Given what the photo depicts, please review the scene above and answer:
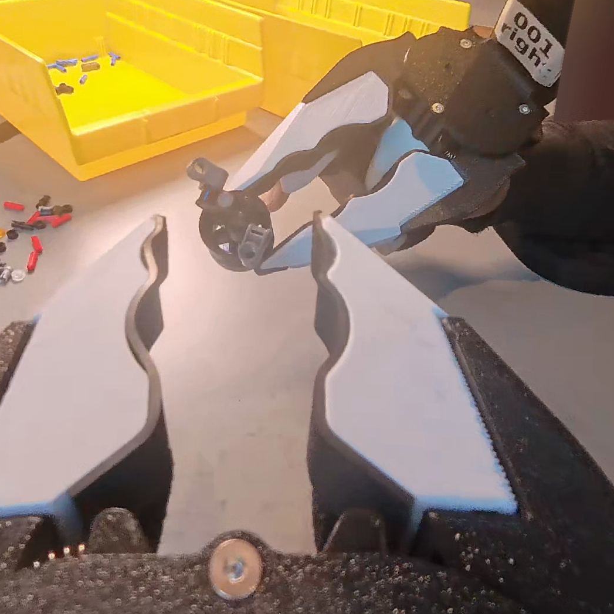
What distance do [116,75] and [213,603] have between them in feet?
2.003

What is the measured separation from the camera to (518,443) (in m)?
0.077

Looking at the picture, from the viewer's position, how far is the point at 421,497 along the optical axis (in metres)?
0.068

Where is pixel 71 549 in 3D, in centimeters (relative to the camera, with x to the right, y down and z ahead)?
(-3.3, 3.3, 6.5)

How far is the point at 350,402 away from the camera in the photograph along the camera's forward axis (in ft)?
0.263

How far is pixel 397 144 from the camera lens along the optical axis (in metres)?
0.246

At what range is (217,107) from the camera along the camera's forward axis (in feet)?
1.344

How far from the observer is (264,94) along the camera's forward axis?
446mm

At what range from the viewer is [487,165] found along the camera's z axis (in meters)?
0.227

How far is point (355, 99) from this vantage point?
0.724ft

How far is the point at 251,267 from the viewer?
0.197m

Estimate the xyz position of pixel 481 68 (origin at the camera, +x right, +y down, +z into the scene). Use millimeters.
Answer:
(83, -118, 235)

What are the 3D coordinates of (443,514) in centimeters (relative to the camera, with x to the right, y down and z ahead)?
(1.7, 2.7, 6.7)

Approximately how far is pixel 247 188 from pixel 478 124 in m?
0.114
